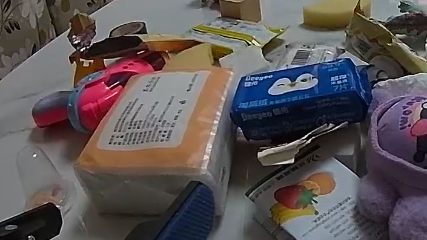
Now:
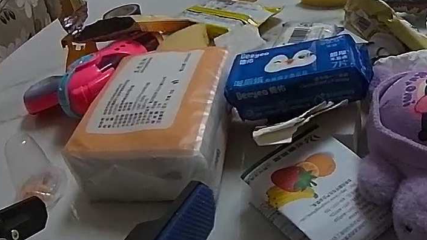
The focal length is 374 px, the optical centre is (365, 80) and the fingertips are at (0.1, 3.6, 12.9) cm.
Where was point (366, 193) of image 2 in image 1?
[365, 211]
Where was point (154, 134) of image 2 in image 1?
[163, 152]
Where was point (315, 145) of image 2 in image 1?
[317, 165]
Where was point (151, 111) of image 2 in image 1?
[160, 130]
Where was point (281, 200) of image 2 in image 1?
[284, 216]
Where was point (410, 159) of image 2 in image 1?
[406, 179]
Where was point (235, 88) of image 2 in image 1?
[240, 109]
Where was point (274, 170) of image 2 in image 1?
[277, 188]
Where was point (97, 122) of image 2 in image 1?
[108, 139]
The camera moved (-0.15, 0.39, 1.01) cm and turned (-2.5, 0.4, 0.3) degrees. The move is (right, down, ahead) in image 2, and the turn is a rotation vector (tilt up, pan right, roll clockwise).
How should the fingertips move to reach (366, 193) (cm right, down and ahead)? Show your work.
Same point in image 1: (365, 211)
Lens distortion: small
Corrected for the turn = (365, 211) rotated by (2.5, -0.4, -0.3) degrees = (363, 193)
Disparity in x = 363 - 366 = -3 px, too small to triangulate
Depth by eye ≈ 17.1 cm
Right of the camera ≈ 0.1 cm
Down from the camera ≈ 5.4 cm
From the fingertips = (right, down, depth) - fingertips = (0.1, 5.4, 17.1) - (0.1, 3.6, 12.9) = (0.0, 1.8, 4.2) cm
Between the fingers? no
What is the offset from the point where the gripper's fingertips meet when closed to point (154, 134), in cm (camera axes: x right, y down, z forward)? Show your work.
Same point in image 1: (163, 152)
Lens distortion: too large to triangulate
Depth by eye ≈ 16.8 cm
Right of the camera ≈ -10.8 cm
Down from the camera ≈ 2.8 cm
From the fingertips = (right, down, depth) - fingertips = (-10.8, 2.8, 16.8) - (0.1, 3.6, 12.9) = (-10.9, -0.8, 3.9) cm
Between the fingers? no
